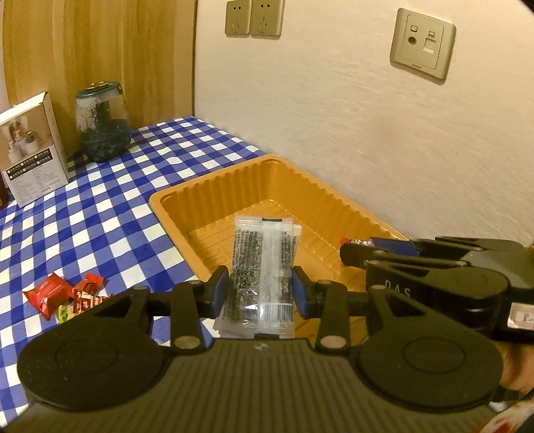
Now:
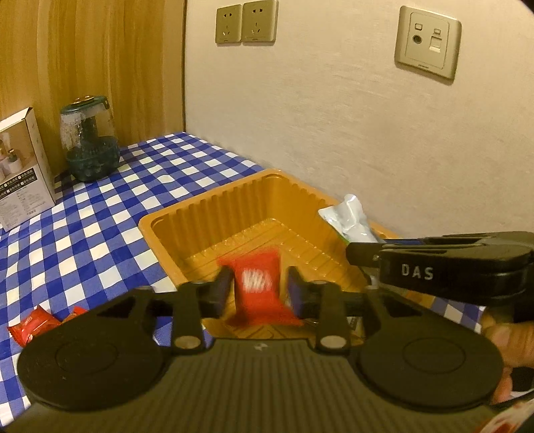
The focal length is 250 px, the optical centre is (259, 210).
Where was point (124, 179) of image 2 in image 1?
[135, 159]
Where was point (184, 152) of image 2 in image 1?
[192, 136]
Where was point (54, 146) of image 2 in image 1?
[68, 127]
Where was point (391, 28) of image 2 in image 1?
[389, 29]
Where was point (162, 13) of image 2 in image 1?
[174, 4]
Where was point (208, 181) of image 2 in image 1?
[213, 164]
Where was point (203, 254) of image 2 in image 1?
[206, 229]
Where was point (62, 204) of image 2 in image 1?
[76, 182]
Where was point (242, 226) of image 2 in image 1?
[243, 205]
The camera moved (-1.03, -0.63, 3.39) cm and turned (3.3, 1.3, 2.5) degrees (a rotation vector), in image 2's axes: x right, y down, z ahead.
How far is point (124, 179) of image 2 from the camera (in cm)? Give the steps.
Same point in image 1: (135, 159)
Lens distortion: too large to triangulate
Depth by eye ~ 44.0 cm
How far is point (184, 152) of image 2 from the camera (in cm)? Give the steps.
Same point in image 1: (192, 136)
Lens distortion: small
Corrected for the turn = (192, 136) rotated by (-3.3, -1.3, -2.5) degrees = (184, 154)
Parallax in y = 154 - 152 = 2 px, too small to triangulate
Depth by eye ~ 54.6 cm
